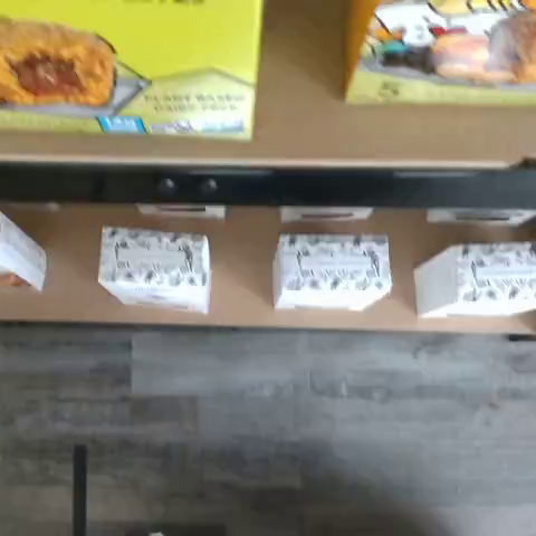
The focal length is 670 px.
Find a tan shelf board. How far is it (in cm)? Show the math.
Position in the image: (242, 240)
Endpoints: (191, 324), (193, 220)
Apparent size = sqrt((193 - 191)**2 + (324 - 220)**2) = 104 px
True size ~ 14.9 cm
Depth = focal length * true size / apparent size = 670 * 14.9 / 104 = 96.0 cm
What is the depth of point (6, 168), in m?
0.318
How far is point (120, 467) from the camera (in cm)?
96.8
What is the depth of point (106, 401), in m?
0.987
